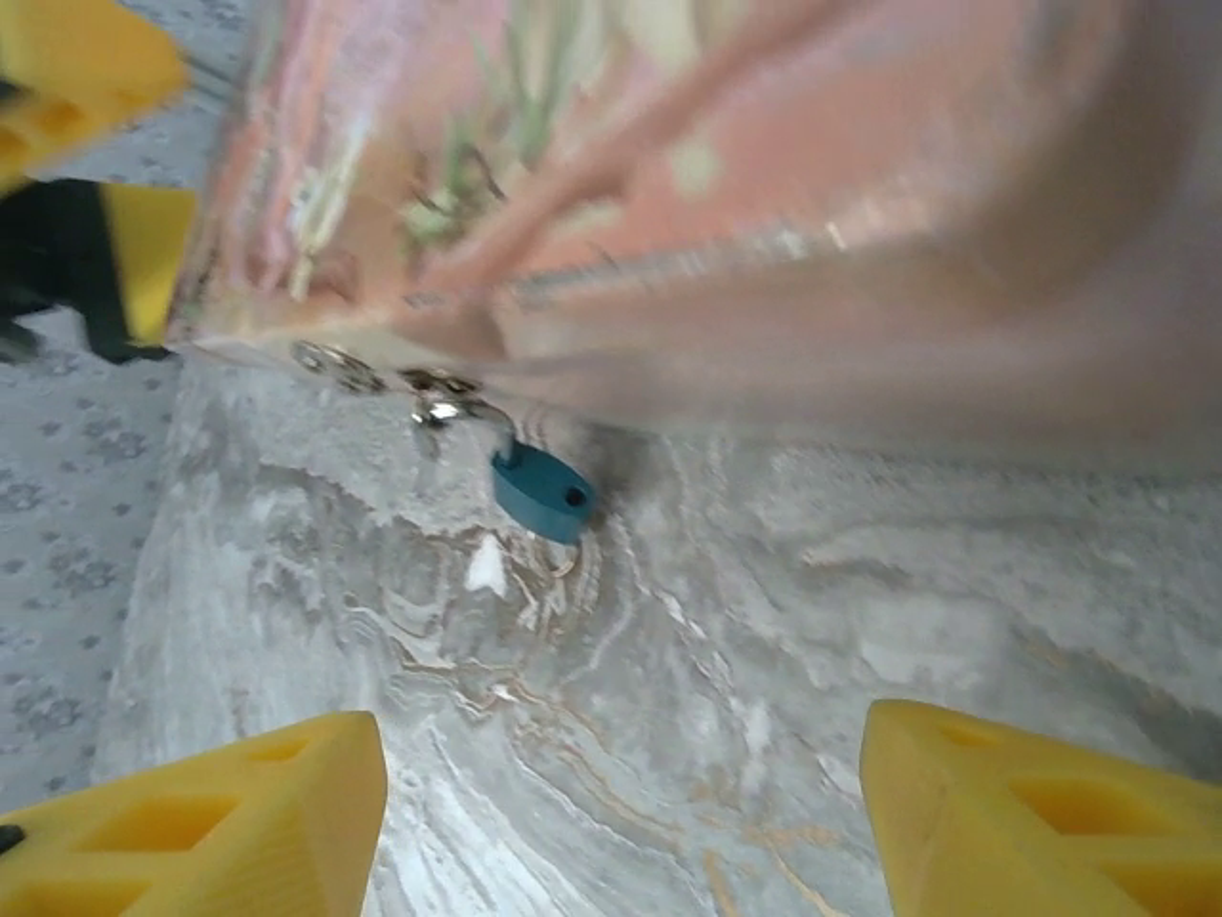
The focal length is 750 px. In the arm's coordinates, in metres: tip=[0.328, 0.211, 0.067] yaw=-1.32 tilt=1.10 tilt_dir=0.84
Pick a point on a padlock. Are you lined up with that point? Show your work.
Padlock: at (541, 491)
Where the gripper would land, going straight down: (852, 743)
Error right in the image ≈ -0.056 m
Error up in the image ≈ 0.056 m
Image right, in the arm's axes = (cos(yaw), sin(yaw)) = (cos(-1.32), sin(-1.32)) = (0.248, -0.969)
Image up, in the arm's axes = (-sin(yaw), cos(yaw)) = (0.969, 0.248)
Move = error right * image right + error up * image up = -0.056 * (0.248, -0.969) + 0.056 * (0.969, 0.248) = (0.040, 0.068) m
Goal = tip + move = (0.328, 0.211) + (0.040, 0.068) = (0.368, 0.279) m
Length of the move = sqrt(0.040^2 + 0.068^2) = 0.079 m
Lined up (within 0.02 m)? 0.079 >= 0.02, so no
